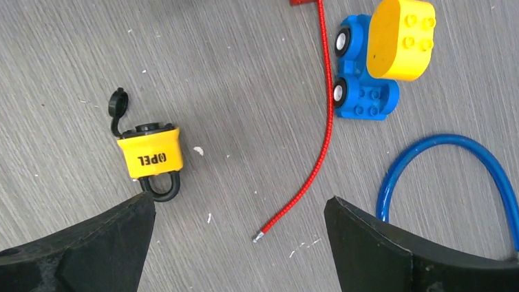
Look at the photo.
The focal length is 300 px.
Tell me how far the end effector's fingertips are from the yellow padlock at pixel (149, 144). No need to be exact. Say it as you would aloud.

twelve centimetres

